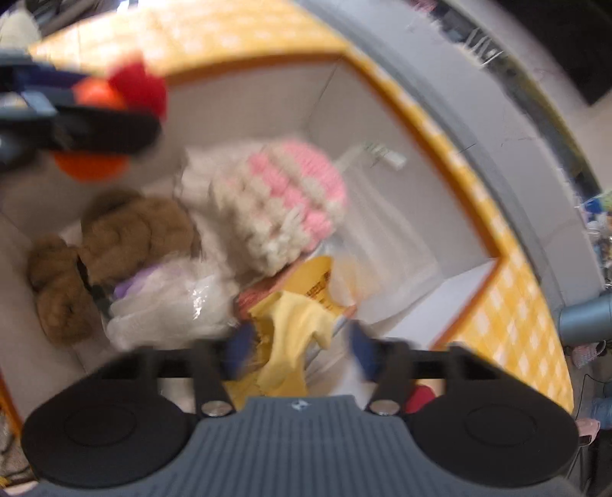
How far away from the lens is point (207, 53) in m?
0.283

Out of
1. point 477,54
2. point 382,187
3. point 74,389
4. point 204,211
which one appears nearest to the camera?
point 74,389

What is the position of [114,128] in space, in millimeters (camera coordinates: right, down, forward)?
(-58, -40, 69)

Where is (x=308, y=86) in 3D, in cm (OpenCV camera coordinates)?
(0.6, -14.9, 21.9)

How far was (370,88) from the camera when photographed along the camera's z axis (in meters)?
0.183

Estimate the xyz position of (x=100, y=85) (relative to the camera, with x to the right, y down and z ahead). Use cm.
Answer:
(-6.9, -5.8, 6.6)

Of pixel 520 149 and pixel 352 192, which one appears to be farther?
pixel 520 149

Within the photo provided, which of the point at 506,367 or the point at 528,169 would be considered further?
the point at 528,169

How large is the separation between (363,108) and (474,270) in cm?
14.6

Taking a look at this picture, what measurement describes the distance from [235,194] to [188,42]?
0.289m

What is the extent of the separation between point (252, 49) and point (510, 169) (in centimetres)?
137.6

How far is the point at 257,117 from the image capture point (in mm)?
226

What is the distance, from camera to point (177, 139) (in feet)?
0.625

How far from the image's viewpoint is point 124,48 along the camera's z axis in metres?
0.249

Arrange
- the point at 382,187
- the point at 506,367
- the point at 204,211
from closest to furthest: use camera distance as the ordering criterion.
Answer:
the point at 204,211
the point at 382,187
the point at 506,367

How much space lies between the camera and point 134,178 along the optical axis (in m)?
0.193

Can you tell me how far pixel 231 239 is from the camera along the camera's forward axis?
0.185m

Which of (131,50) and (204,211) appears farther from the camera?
(131,50)

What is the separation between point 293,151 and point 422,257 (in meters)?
0.129

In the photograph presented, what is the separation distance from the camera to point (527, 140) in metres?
0.958

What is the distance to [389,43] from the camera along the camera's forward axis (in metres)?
1.235

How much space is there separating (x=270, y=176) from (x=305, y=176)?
23mm

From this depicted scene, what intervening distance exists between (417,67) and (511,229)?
3.181 ft
